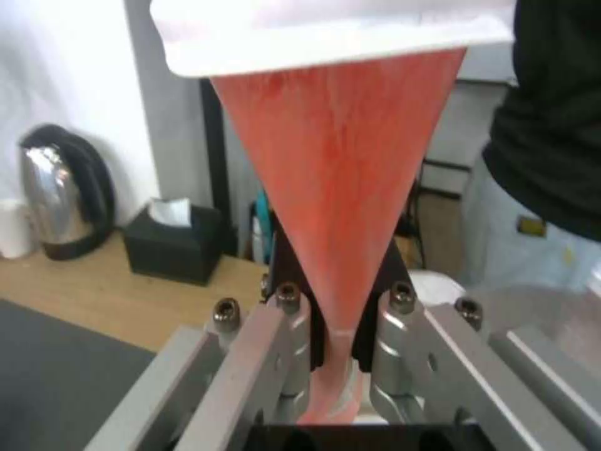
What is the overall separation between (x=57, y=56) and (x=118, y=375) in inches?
23.71

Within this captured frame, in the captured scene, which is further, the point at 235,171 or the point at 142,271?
the point at 235,171

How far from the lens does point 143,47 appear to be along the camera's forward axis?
64.2cm

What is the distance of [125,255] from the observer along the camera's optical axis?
0.85 meters

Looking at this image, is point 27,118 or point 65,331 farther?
point 27,118

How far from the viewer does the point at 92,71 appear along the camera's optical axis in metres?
0.72

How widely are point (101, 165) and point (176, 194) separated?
18.5cm

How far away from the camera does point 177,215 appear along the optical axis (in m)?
0.79

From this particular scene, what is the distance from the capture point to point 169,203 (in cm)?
78.3

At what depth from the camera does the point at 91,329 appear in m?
0.67

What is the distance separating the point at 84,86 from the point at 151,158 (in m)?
0.21

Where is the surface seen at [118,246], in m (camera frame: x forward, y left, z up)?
(0.881, 0.530, -0.045)

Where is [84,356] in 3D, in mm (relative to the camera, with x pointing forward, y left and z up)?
(615, 439, -199)

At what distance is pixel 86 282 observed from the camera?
0.77m

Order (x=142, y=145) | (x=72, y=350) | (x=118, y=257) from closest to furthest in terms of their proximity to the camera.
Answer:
(x=72, y=350), (x=142, y=145), (x=118, y=257)

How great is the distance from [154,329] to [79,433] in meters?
0.20

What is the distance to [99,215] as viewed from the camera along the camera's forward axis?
0.78m
